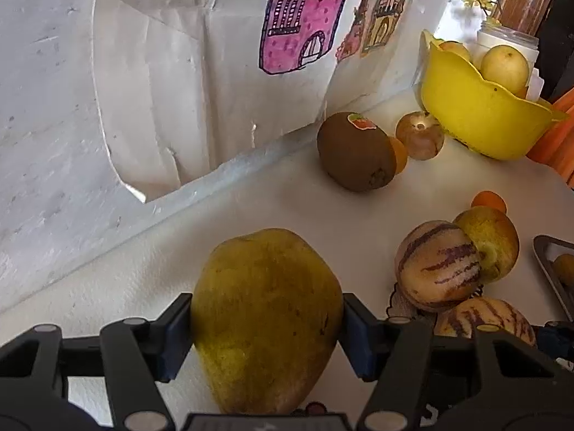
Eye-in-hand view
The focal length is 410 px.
Answer: to be horizontally centred in the photo, the melon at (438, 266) moves left.
The melon at (438, 266) is offset from the kiwi at (355, 149), in the camera's directions, by 0.03 m right, 0.07 m down and 0.08 m back.
